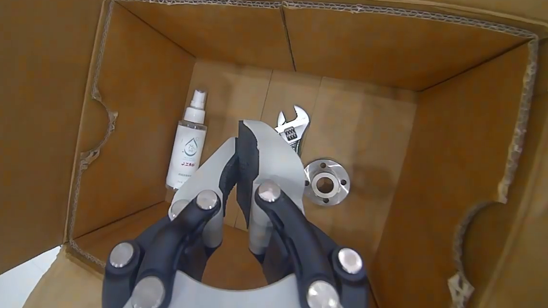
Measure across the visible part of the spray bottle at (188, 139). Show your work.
Real size ≈ 3.6 cm
Edges: (175, 137), (203, 143)
Apparent size = sqrt((203 - 175)^2 + (143 - 137)^2) = 29 px
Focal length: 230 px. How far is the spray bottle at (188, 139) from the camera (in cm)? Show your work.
Distance = focal length * real size / apparent size = 230 * 3.6 / 29 = 28.6 cm
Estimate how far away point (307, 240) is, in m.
0.071
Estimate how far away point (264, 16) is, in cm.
16.1
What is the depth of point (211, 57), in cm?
31.3
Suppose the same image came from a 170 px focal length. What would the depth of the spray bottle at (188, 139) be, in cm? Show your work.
Distance = focal length * real size / apparent size = 170 * 3.6 / 29 = 21.1 cm
